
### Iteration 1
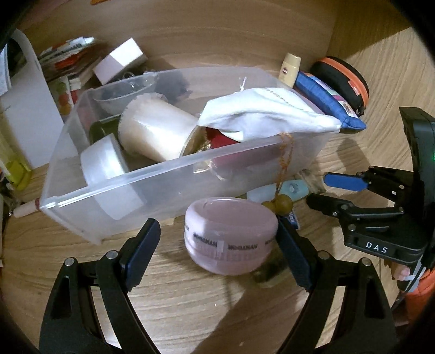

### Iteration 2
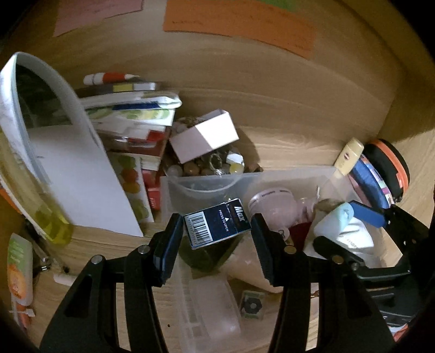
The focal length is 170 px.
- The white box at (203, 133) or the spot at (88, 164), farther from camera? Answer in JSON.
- {"estimate": "white box at (203, 133)"}
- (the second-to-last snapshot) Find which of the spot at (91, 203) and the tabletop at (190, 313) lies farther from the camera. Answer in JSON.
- {"estimate": "tabletop at (190, 313)"}
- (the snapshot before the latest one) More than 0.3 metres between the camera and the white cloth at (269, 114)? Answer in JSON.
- {"estimate": false}
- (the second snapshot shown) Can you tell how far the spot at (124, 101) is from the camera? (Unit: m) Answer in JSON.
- {"estimate_m": 0.124}
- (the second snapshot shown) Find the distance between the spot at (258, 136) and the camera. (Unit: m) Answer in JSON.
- {"estimate_m": 0.273}
